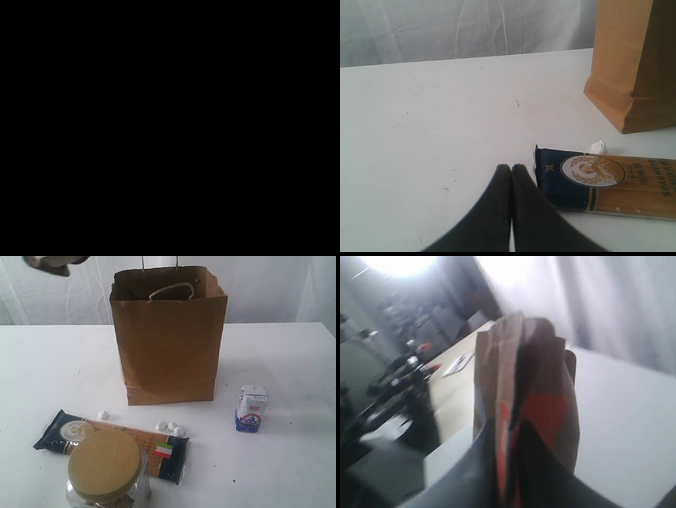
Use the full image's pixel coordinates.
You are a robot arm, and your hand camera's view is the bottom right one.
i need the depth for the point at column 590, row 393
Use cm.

86.0 cm.

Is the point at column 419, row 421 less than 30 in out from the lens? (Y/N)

N

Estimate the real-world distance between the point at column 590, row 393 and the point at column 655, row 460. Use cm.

It's about 32.2 cm.

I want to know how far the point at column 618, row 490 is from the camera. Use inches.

Its depth is about 21.7 in.

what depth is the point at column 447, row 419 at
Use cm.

I'd say 129.6 cm.

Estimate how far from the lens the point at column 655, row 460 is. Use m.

Approximately 0.564 m.

